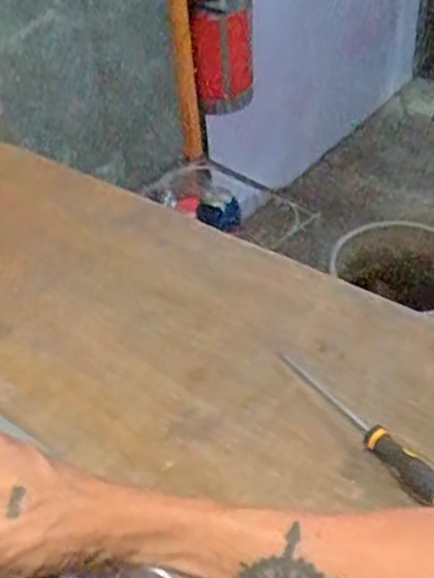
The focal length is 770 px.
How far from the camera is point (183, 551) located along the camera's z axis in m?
0.382

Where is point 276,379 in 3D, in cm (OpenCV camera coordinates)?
(6.5, 9.9, 84.8)

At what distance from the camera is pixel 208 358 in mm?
881

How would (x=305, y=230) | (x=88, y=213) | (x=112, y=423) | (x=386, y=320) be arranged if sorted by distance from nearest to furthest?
(x=112, y=423)
(x=386, y=320)
(x=88, y=213)
(x=305, y=230)

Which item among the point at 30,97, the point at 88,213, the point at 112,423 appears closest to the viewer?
the point at 112,423

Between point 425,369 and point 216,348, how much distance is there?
235 millimetres

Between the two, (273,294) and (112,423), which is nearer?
(112,423)

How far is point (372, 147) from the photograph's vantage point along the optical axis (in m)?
2.407

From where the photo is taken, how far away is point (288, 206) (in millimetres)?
1515

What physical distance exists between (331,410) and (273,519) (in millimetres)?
452

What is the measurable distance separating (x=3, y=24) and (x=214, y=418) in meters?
0.724

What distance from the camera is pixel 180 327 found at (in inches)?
36.30

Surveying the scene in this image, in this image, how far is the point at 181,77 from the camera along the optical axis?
1559 millimetres

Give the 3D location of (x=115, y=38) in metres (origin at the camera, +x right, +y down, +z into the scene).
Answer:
(-0.184, -0.453, 1.368)

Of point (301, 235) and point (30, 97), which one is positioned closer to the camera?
point (30, 97)

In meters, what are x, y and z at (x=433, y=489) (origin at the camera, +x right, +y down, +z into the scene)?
(0.198, 0.183, 0.714)

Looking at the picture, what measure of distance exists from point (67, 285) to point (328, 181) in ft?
5.451

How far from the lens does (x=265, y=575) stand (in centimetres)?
36.9

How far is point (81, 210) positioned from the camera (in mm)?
1096

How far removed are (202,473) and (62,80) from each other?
0.806 meters

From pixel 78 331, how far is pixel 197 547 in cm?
57.4

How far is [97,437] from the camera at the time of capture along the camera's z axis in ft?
2.659

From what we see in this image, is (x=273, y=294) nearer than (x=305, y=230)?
Yes
